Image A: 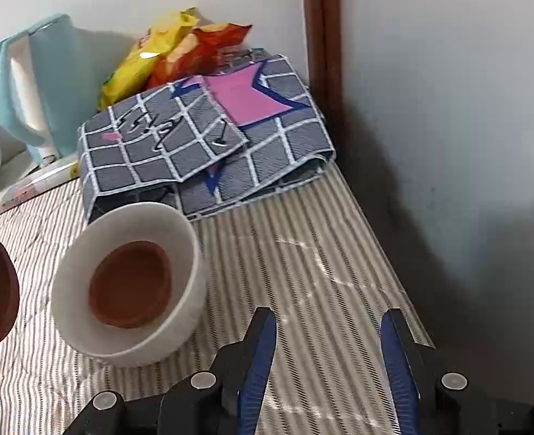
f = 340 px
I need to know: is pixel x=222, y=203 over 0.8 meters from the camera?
no
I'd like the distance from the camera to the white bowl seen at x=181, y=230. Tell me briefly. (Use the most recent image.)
0.232 meters, roughly.
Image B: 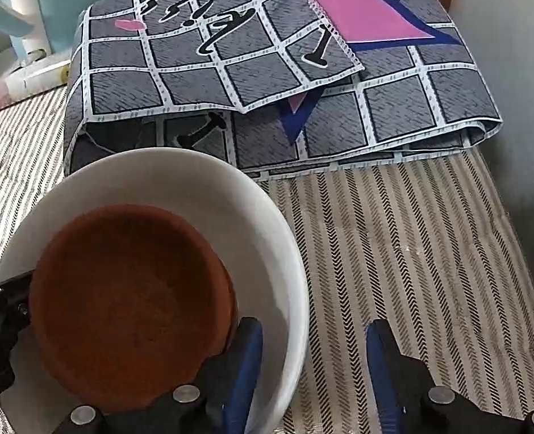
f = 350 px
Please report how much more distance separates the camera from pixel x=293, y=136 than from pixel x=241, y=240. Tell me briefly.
Pixel x=293, y=136 is farther by 0.069 meters.
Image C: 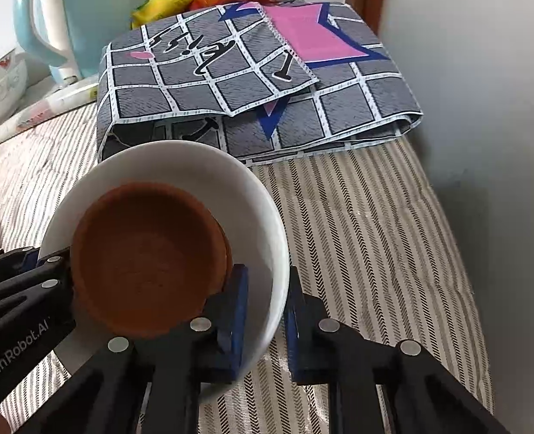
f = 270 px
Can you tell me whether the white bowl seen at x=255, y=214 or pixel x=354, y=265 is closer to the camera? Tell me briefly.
Should be the white bowl seen at x=255, y=214.
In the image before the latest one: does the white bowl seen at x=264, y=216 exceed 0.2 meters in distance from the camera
no
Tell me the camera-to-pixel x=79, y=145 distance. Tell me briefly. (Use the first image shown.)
Depth: 0.336 meters.
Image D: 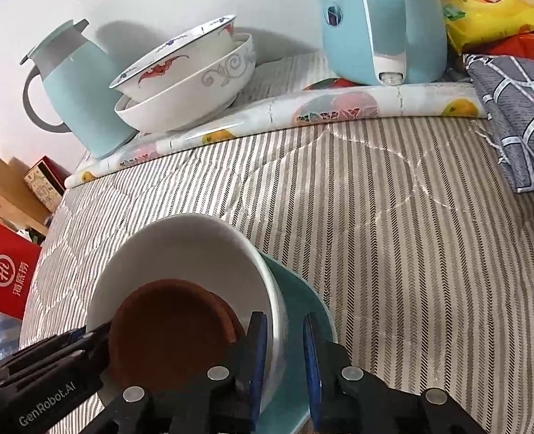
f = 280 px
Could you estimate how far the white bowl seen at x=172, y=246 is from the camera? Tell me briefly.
0.155 meters or so.
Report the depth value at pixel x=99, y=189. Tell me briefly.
The camera is 0.363 meters from pixel x=99, y=189.
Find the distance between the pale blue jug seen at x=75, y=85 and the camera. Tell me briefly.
Somewhere near 0.299 meters.
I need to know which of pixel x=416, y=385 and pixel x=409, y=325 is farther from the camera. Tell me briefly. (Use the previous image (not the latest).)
Pixel x=409, y=325, it's more distant.
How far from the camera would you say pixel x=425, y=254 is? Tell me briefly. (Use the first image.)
The camera is 0.427 meters from pixel x=425, y=254.
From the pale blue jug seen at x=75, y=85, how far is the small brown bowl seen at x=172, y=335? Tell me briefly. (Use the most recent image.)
I'd say 0.391 meters.
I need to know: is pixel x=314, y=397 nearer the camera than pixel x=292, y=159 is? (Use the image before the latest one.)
yes
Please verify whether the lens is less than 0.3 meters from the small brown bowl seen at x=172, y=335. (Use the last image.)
yes
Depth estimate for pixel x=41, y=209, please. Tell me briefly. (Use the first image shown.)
Looks like 0.378 meters.
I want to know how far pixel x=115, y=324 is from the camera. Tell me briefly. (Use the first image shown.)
0.213 meters, roughly.
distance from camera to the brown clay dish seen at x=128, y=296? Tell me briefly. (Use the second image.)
Close to 0.119 meters.
